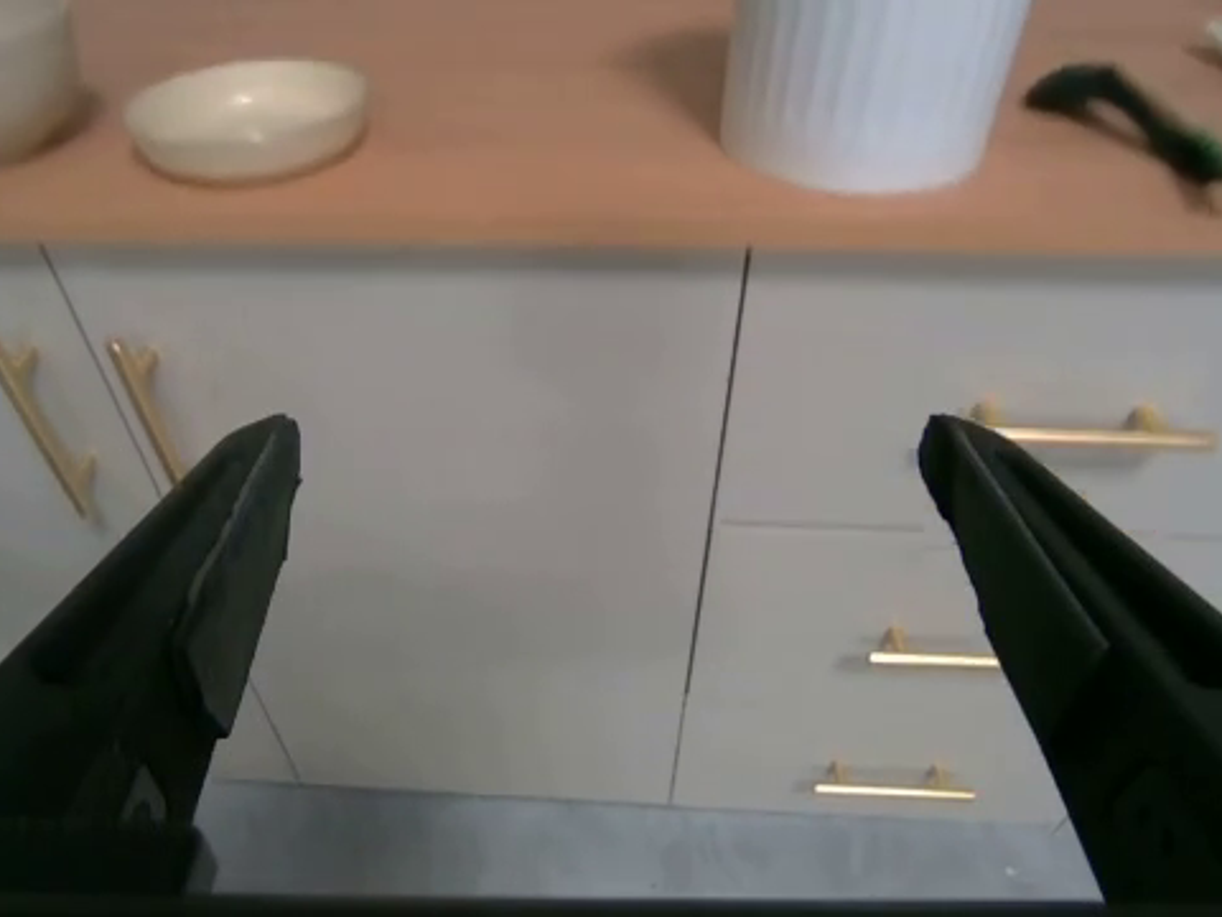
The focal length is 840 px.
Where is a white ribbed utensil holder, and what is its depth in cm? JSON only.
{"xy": [866, 77], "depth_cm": 37.8}
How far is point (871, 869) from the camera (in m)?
0.875
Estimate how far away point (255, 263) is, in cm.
45.0
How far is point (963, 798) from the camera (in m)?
0.849
